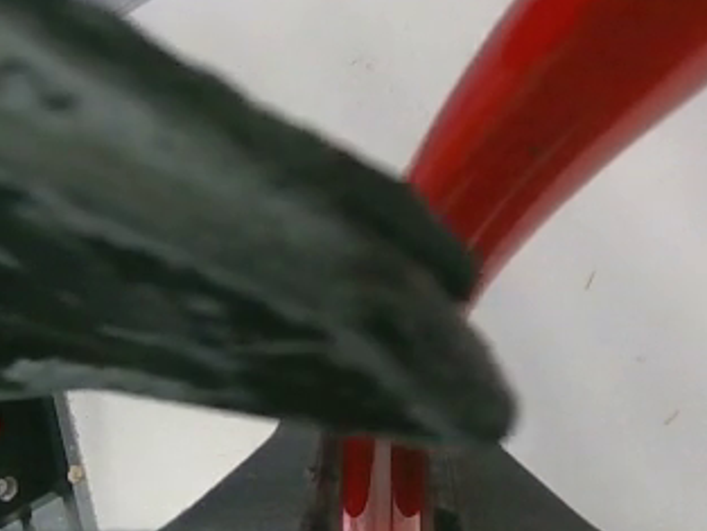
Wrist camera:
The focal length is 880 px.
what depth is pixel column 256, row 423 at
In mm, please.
490mm
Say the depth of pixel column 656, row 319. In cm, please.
43.1cm
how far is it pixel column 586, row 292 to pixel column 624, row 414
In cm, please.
6.7cm
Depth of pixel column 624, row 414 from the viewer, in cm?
41.8cm
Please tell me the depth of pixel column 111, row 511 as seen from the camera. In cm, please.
50.0cm
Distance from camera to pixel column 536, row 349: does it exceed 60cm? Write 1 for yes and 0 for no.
0
